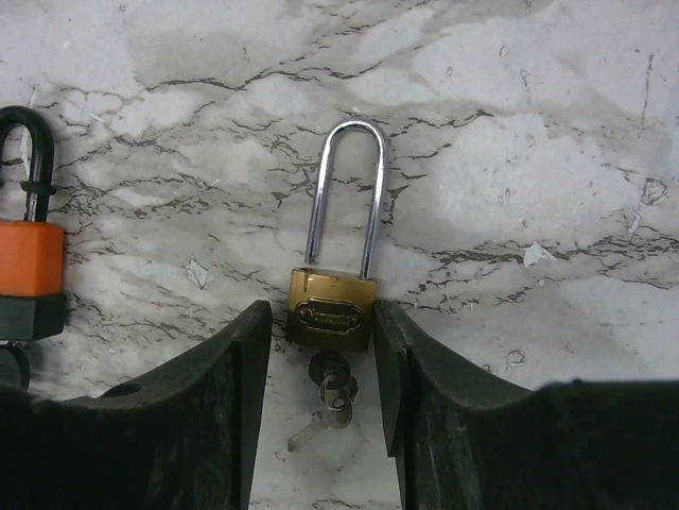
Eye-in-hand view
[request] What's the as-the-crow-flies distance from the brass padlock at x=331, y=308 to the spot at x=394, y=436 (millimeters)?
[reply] ~55 mm
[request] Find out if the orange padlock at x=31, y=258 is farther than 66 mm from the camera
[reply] yes
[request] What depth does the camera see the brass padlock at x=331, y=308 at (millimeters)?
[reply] ~147 mm
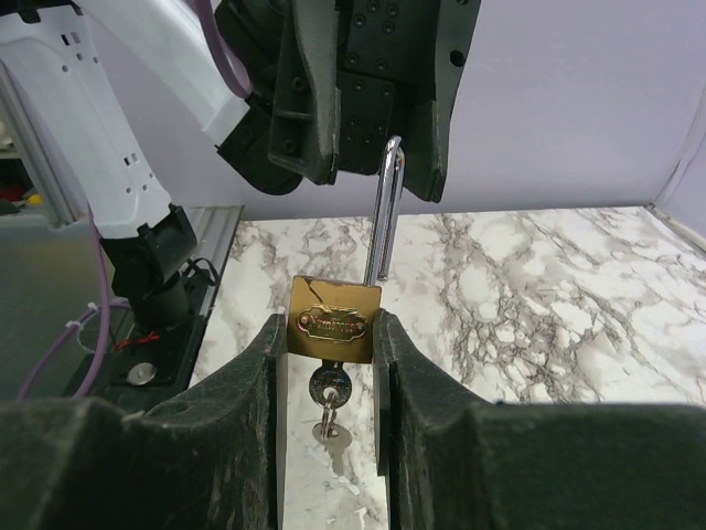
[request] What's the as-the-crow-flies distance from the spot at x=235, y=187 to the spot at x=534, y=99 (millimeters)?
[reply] ~505 mm
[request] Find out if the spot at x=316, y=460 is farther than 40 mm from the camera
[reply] yes
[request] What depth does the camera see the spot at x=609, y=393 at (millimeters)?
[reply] ~442 mm
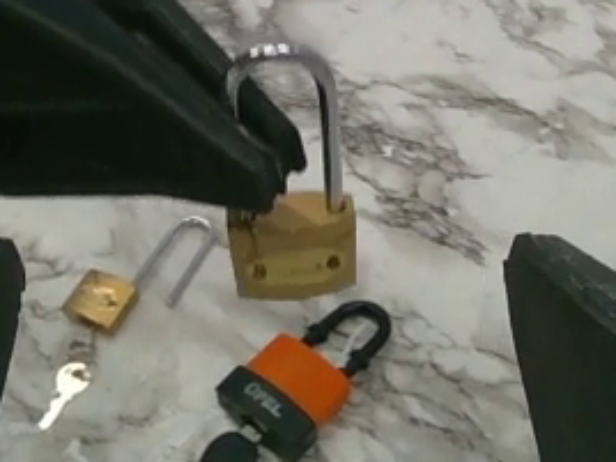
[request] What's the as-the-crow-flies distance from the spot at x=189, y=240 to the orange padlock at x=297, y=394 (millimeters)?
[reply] ~122 mm
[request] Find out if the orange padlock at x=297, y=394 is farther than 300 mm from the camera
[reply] yes
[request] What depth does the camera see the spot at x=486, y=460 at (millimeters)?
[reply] ~388 mm
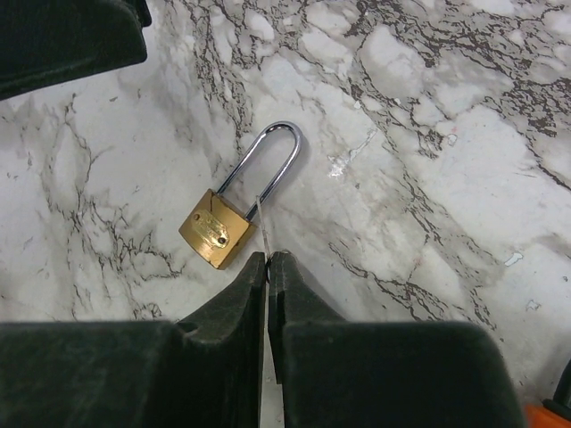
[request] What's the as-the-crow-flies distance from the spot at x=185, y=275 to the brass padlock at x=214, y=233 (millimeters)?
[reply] ~32 mm
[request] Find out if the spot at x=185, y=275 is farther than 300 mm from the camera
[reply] no
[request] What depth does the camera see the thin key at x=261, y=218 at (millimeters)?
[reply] ~164 mm
